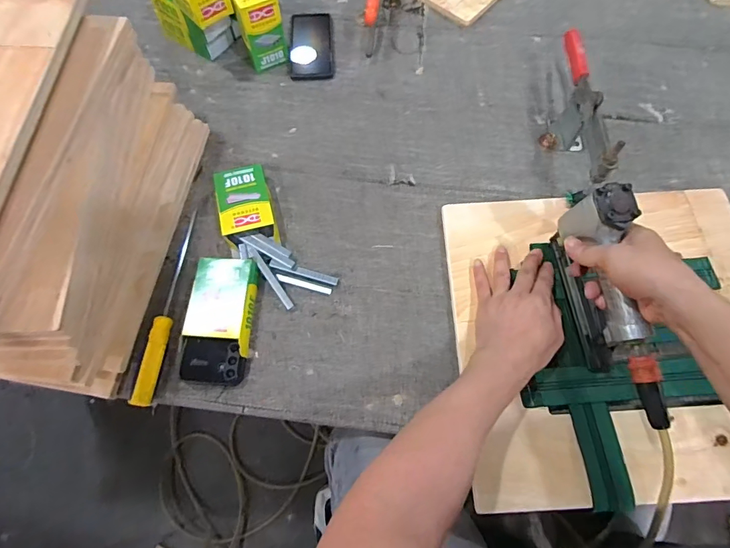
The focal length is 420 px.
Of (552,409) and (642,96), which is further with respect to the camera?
(642,96)

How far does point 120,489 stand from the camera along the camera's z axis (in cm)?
103.7

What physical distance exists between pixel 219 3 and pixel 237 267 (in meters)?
0.421

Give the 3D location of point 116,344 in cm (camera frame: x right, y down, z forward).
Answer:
(-31.9, 9.1, 53.5)

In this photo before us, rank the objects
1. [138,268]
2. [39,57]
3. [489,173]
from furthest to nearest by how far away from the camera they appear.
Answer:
[489,173], [138,268], [39,57]

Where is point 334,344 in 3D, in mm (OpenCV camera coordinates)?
(-41, 93, 556)

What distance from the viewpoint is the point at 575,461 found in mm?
480

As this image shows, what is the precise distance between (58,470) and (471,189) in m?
1.162

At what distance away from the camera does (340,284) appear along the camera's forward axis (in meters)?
0.589

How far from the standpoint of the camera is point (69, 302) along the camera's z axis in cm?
42.9

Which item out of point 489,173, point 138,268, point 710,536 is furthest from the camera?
point 710,536

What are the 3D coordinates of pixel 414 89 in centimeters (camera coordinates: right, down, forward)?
(8.6, -32.1, 72.5)

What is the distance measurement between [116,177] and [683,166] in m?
0.817

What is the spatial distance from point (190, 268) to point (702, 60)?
0.943 meters

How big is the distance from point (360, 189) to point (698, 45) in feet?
2.255

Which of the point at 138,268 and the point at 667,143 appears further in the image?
the point at 667,143

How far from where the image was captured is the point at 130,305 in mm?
554

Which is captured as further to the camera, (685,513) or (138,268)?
(685,513)

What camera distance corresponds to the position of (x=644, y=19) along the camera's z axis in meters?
0.789

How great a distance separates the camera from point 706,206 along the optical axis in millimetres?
603

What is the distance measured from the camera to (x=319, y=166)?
2.184 feet

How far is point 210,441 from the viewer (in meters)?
0.971

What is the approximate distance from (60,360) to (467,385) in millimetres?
424
